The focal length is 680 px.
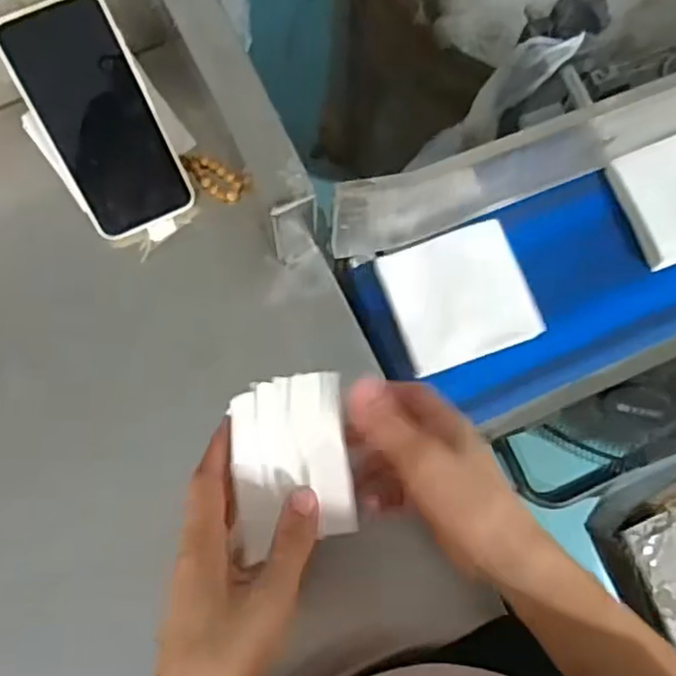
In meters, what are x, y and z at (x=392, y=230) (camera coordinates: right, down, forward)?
(0.042, -0.079, 0.508)

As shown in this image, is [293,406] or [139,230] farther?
[139,230]

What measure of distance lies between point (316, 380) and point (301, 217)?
0.15 m

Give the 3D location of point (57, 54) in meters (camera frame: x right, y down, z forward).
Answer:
(-0.184, -0.187, 0.461)

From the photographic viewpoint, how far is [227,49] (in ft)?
1.41

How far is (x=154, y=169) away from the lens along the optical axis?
50.0 cm

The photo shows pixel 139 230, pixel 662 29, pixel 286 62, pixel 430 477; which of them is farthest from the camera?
pixel 286 62

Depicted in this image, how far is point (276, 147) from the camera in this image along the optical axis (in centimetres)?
42.2

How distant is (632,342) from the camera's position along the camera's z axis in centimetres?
50.4

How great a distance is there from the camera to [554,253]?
1.678 feet

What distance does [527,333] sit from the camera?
490 mm

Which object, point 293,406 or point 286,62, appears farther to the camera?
point 286,62

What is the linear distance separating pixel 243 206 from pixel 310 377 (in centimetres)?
17.1

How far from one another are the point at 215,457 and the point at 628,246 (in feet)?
1.16

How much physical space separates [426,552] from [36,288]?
14.23 inches

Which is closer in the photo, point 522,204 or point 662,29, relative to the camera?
point 522,204

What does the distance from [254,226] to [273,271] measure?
1.44 inches

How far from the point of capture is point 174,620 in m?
0.35

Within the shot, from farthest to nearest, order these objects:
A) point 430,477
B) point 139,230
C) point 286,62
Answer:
point 286,62
point 139,230
point 430,477

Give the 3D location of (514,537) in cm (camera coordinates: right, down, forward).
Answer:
(9.4, 10.6, 35.4)

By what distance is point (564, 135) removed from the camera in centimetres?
45.4

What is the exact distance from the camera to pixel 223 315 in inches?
21.20

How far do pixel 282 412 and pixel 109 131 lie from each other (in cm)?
24.1
